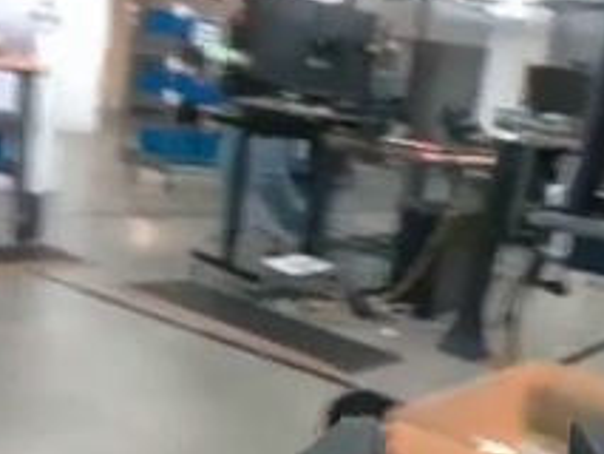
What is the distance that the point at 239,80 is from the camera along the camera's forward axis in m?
4.716

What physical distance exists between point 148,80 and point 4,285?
7.275 ft

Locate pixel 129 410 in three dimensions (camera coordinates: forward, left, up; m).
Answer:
(3.017, 0.554, -0.598)

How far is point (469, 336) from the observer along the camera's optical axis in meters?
4.163

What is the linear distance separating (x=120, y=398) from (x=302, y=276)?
182.2cm

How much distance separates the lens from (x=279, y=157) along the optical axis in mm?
5431

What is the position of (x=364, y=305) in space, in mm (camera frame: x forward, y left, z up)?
(4806, -337, -413)

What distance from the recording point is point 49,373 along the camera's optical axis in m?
3.256

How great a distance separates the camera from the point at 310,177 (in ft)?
17.009

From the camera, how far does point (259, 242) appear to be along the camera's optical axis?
543.6 cm

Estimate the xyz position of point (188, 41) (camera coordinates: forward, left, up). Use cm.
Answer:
(611.4, 70.8, 118.2)

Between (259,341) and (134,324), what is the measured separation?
528 mm

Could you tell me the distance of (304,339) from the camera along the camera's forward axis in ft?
13.388

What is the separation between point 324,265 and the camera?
4.987m

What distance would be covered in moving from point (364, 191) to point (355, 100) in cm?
69.7

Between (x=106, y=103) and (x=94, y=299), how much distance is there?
2073mm

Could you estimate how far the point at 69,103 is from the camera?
5.868m
